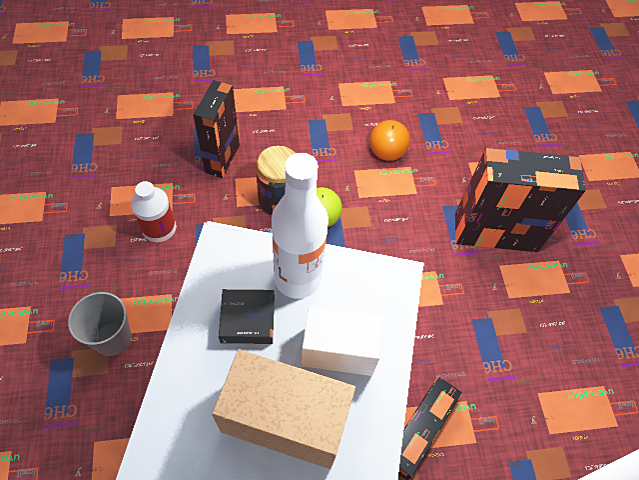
I'd like the distance from the camera to the point at [415, 424]. Roughly is fine.
Answer:
The point at [415, 424] sits about 0.89 m away.
Depth comparison between the point at [405, 189] and the box seen at [426, 425]: which is farther?
Answer:
The point at [405, 189], by depth.
Tell me how far into the scene the cup seen at [101, 323] sits, measured from the camera. Roughly is fine.
Answer:
0.97 m from the camera.
For this image, determine the depth of the block seen at [341, 341]. Roughly is fine.
Answer:
About 0.63 m.
How much further from the lens than the point at [394, 406] is the point at [206, 64]? Roughly is fine.
Answer:
The point at [206, 64] is farther by 0.63 m.
